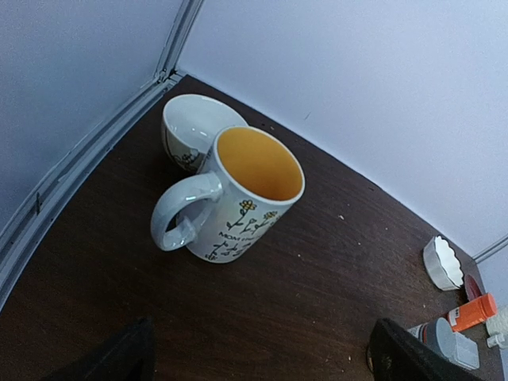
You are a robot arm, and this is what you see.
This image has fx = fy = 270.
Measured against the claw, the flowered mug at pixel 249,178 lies left.
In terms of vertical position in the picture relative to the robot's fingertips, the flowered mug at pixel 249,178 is further up.
